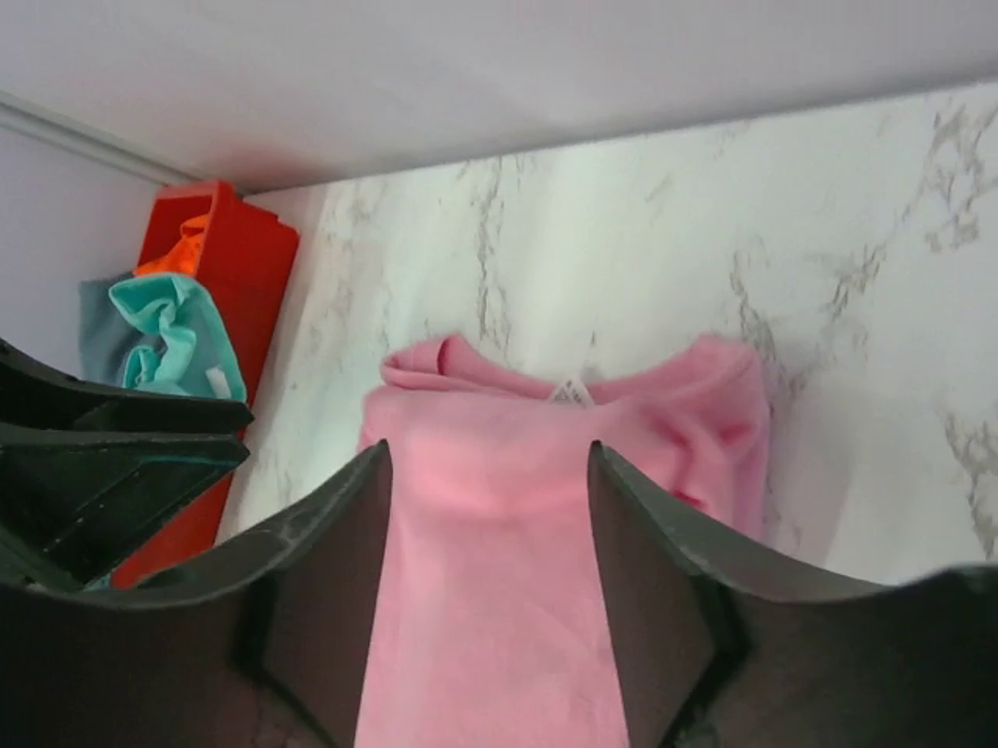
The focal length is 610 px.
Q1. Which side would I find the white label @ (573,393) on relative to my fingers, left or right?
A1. right

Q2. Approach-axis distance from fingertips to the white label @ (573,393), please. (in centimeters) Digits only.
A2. 8.2

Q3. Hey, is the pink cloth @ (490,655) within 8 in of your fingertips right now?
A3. yes

